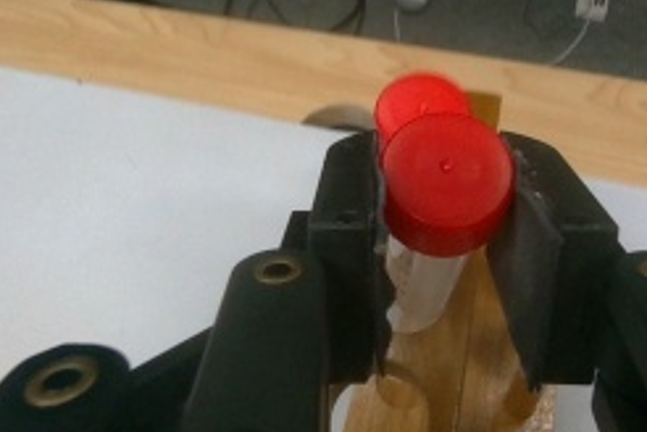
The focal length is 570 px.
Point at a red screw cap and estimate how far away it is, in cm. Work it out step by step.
Location: (445, 159)
Endpoints: (447, 114), (447, 256)
Apparent size = 256 - 114 = 142 px
Actual size ≈ 2.2 cm
Distance from the camera = focal length * actual size / apparent size = 570 * 2.2 / 142 = 8.8 cm
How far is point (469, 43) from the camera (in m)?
1.32
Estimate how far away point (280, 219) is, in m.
0.26
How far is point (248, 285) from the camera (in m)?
0.07
